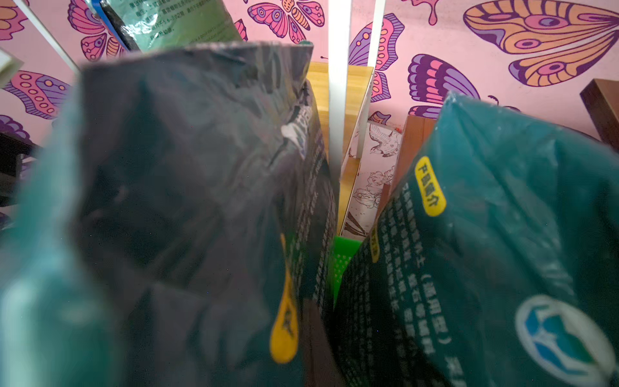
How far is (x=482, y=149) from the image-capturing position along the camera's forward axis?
0.081m

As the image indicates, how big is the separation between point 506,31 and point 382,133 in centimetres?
25.7

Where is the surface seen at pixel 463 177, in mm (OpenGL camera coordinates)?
(62, 5, -84)

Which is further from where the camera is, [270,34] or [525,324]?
[270,34]

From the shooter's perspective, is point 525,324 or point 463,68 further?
point 463,68

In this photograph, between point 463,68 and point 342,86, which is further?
point 463,68

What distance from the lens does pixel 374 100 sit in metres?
0.565

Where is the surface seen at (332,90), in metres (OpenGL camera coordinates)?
(0.019, 0.061, -0.143)

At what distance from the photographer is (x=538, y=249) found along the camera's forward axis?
0.062m

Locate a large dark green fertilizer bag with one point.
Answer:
(184,167)

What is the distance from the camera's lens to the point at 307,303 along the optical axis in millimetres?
87

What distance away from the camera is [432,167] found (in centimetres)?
9.7

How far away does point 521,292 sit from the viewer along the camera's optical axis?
62 mm

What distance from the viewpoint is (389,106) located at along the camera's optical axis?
1.815ft

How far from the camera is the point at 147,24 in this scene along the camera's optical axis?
22.6cm

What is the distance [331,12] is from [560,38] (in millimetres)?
456

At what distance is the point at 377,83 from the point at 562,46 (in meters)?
0.298

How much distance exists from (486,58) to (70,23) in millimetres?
857
